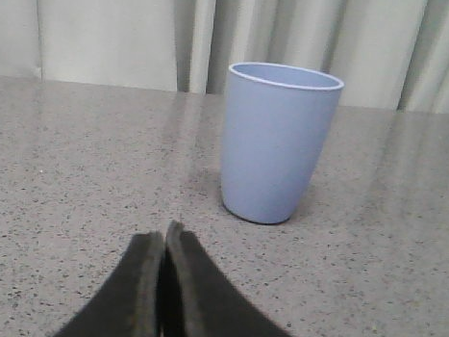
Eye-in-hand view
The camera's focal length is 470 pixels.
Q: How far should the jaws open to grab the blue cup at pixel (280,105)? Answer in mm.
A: Approx. 67 mm.
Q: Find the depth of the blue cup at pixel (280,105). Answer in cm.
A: Approx. 29.8 cm.
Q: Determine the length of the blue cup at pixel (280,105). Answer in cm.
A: Approx. 12.2 cm.
